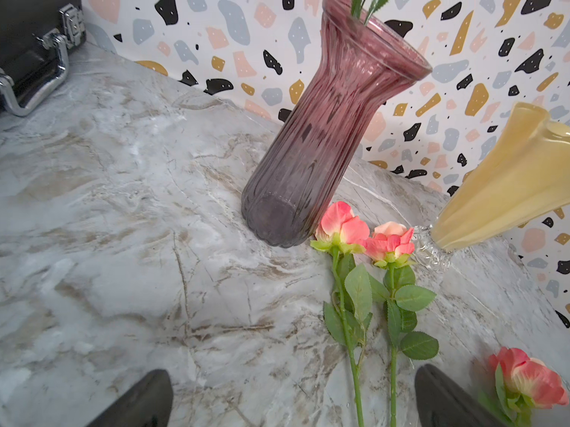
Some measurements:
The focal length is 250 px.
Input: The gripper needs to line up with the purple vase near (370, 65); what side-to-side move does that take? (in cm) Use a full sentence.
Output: Taken left-right from the claw, the purple vase near (370, 65) is located 5.5 centimeters to the right.
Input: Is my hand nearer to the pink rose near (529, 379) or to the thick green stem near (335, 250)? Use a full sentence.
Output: Between the thick green stem near (335, 250) and the pink rose near (529, 379), the end-of-arm tool is nearest to the thick green stem.
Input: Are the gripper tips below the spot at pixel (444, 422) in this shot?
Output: No.
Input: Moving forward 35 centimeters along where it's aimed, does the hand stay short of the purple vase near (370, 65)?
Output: no
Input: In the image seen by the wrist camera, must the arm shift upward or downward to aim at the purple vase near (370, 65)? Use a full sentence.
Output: For the fingers to point right at the purple vase near (370, 65), the wrist-cam view says move up.
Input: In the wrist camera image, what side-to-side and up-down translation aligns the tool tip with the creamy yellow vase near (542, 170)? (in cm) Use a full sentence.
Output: To point right at the creamy yellow vase near (542, 170), I need to shift 28.8 centimeters to the right and 1.8 centimeters up.
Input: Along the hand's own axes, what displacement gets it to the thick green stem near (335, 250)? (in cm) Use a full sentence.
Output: The TCP reaches the thick green stem near (335, 250) after a tool-frame translation of 5.6 centimeters to the right, 7.8 centimeters down and 22.4 centimeters forward.
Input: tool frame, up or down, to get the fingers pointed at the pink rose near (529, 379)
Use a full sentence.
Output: To aim directly at the pink rose near (529, 379), the end effector must shift, in its own frame, down.
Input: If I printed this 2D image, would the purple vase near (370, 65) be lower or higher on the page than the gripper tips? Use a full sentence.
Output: In the 2D image, the purple vase near (370, 65) appears higher than the gripper tips.
